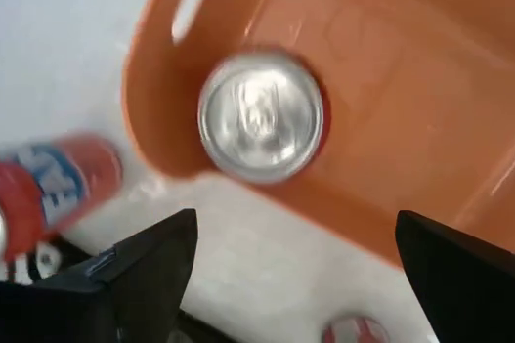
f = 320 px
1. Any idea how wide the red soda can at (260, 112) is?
5.8 centimeters
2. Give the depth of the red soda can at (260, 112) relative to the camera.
14.4 centimeters
